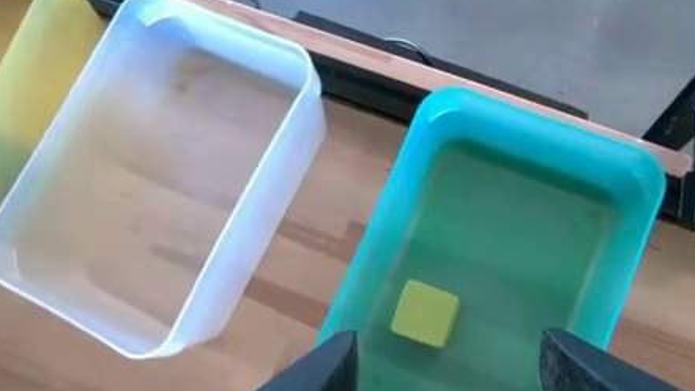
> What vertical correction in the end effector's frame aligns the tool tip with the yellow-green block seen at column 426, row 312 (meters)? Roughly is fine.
It's 0.07 m down in the gripper's frame.
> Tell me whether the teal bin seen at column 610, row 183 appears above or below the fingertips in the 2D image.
The teal bin seen at column 610, row 183 appears above the fingertips in the 2D image.
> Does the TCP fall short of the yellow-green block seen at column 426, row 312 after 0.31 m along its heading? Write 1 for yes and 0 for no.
0
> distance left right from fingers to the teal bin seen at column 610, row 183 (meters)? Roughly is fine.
Maybe 0.11 m right.
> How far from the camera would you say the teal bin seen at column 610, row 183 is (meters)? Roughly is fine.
Maybe 0.29 m.
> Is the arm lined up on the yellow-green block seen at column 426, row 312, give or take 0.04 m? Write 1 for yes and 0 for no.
0
